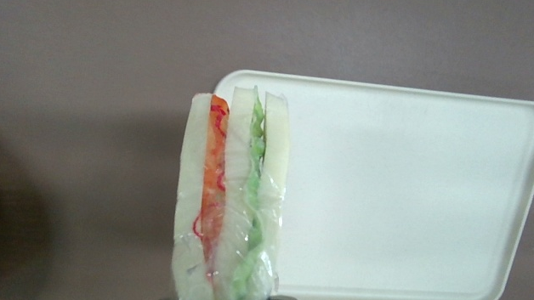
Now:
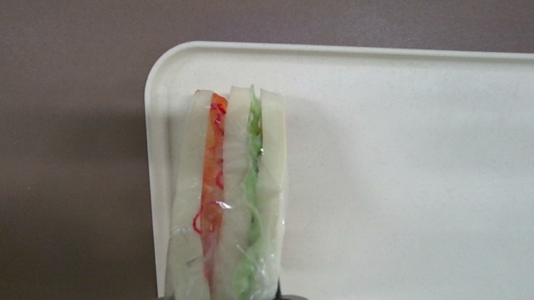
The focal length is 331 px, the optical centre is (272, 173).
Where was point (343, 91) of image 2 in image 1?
[330, 106]
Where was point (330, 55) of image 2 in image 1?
[324, 86]
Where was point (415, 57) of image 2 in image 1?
[372, 90]
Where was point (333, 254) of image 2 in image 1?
[319, 204]
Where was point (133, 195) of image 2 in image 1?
hidden
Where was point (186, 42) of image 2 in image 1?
[239, 69]
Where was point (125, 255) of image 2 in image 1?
hidden
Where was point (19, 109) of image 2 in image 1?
[136, 103]
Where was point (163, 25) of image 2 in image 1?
[230, 61]
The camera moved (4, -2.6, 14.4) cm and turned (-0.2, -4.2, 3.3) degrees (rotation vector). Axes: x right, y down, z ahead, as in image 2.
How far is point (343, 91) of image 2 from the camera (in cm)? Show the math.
Same point in image 1: (330, 106)
Lens distortion: small
Corrected for the turn = (330, 106) rotated by (0.2, 4.2, -3.3) degrees = (351, 100)
Parallax in y = 100 - 91 = 9 px, too small to triangulate
Depth by eye: about 20.5 cm
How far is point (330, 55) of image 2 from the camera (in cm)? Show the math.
Same point in image 1: (324, 86)
Lens distortion: small
Corrected for the turn = (324, 86) rotated by (0.2, 4.2, -3.3) degrees = (344, 80)
Parallax in y = 80 - 55 = 25 px
Pixels from centre = 80 - 173 = -93 px
Depth = (focal length * move down - pixels from centre * move ahead) / parallax = (331 * (-2.6) - (-93) * 14.4) / 25 = (-860.6 - (-1339.2)) / 25 = 478.6 / 25 = 19.1 cm
